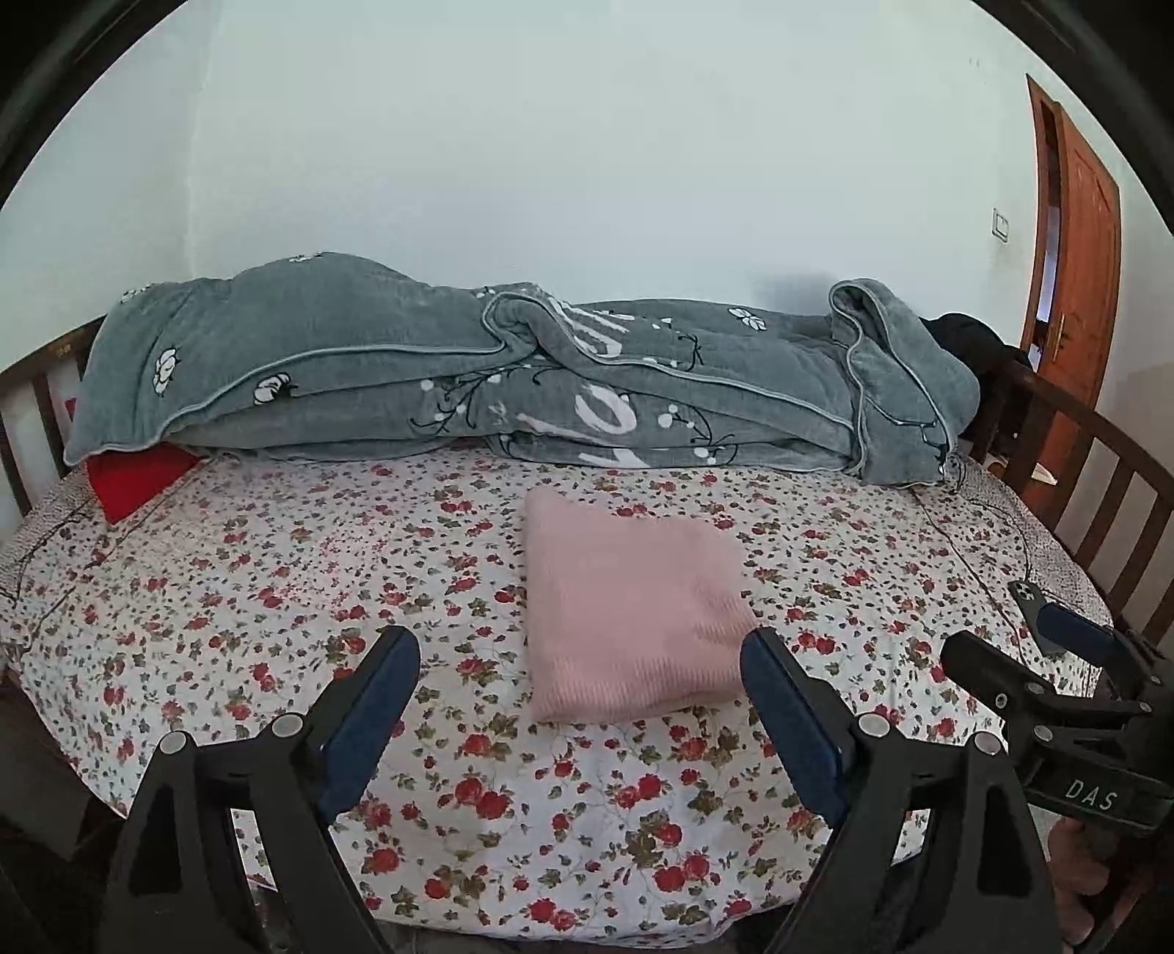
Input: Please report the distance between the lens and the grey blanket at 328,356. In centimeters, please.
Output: 54.9 centimeters
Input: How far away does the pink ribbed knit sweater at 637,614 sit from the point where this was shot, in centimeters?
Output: 35.6 centimeters
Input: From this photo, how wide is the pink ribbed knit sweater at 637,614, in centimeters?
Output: 18.8 centimeters
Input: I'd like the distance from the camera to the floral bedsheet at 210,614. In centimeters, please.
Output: 36.1 centimeters
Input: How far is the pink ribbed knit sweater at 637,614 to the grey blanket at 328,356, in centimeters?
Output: 54.4 centimeters
